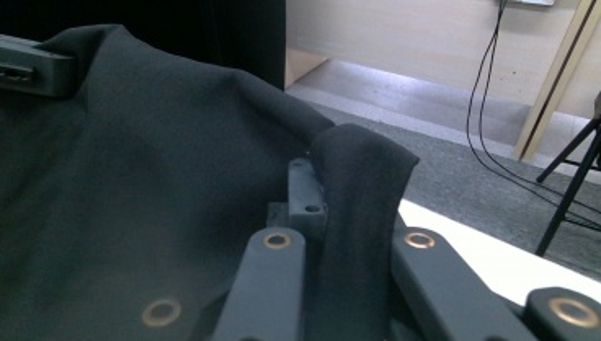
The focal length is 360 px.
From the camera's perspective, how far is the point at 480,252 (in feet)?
1.131

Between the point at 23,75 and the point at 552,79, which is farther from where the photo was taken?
the point at 552,79

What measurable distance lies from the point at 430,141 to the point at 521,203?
42.5 centimetres

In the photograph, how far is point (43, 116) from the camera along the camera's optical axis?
0.650ft

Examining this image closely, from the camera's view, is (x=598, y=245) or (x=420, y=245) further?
(x=598, y=245)

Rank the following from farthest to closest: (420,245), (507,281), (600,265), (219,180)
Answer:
(600,265) → (507,281) → (219,180) → (420,245)

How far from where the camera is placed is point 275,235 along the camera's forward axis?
0.076 meters

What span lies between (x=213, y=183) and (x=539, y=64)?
138.3cm

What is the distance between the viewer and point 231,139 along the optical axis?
0.162m

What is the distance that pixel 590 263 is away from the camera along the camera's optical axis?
1.048 m

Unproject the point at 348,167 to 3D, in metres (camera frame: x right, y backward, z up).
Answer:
(0.012, -0.092, 0.001)

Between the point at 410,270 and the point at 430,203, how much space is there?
1.266 meters

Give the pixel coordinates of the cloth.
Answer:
[113,170]

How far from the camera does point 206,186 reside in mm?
156

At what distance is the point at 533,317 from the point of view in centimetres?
5.7

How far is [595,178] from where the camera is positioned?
1269mm

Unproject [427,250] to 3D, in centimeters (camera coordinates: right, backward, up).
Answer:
(2.6, -7.3, -1.6)

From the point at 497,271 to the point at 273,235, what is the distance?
324 millimetres
